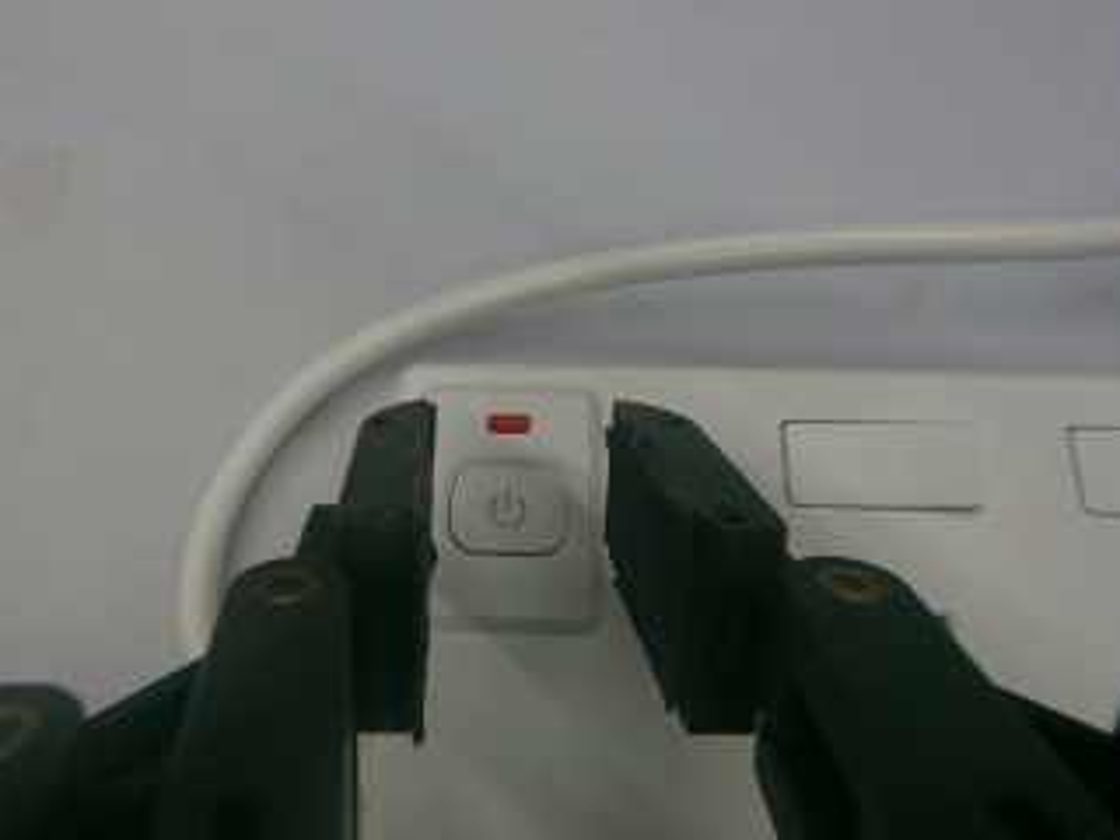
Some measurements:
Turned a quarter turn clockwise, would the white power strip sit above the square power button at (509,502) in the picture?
no

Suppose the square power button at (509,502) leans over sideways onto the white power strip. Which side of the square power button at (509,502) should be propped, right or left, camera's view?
right

